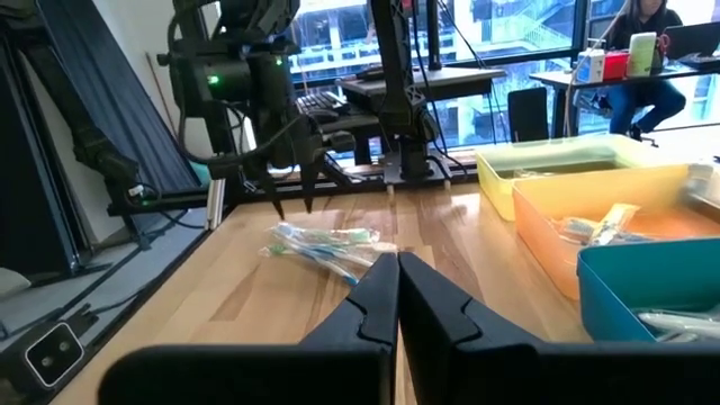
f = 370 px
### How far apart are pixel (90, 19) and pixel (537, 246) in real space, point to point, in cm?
approx. 333.6 centimeters

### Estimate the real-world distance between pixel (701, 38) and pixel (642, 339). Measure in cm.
approx. 277.2 centimeters

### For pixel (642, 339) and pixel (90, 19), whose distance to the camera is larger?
pixel (90, 19)

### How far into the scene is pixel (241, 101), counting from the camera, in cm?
approx. 40.4 centimeters

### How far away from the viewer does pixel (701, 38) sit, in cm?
approx. 210.8 centimeters

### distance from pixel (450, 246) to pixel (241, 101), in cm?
approx. 31.4 centimeters

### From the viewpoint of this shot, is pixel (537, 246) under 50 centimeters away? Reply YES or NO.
YES

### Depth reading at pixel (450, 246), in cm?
approx. 48.6 centimeters

